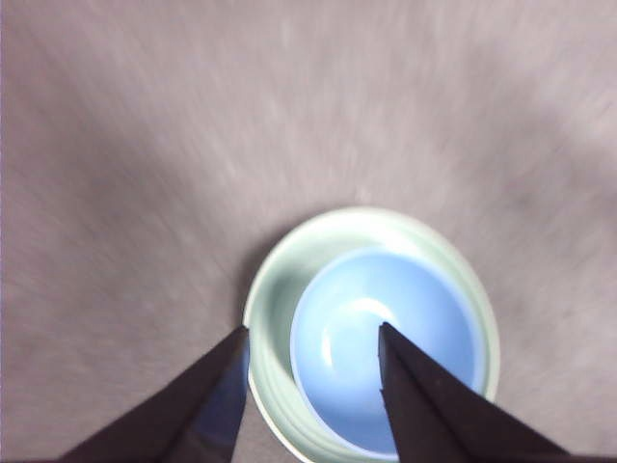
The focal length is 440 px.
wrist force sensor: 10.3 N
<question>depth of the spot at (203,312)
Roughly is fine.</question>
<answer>327 millimeters</answer>
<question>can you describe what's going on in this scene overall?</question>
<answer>a robot's gripper is reaching in from the bottom of the view toward a pale green round dish with a smaller blue container sitting in it. they're on a plain greyish-brown surface, and there's not much else around.</answer>
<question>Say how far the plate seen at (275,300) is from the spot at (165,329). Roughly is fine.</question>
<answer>81 millimeters</answer>
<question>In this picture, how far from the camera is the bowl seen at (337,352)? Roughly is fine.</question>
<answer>337 millimeters</answer>
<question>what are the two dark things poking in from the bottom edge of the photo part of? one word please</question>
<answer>gripper</answer>
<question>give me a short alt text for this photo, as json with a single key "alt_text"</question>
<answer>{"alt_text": "a blue round container inside a pale green dish, with dark gripper fingers at the bottom"}</answer>
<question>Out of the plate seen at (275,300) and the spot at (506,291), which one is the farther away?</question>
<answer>The spot at (506,291)</answer>
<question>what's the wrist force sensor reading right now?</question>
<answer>it's reading 10.3 N</answer>
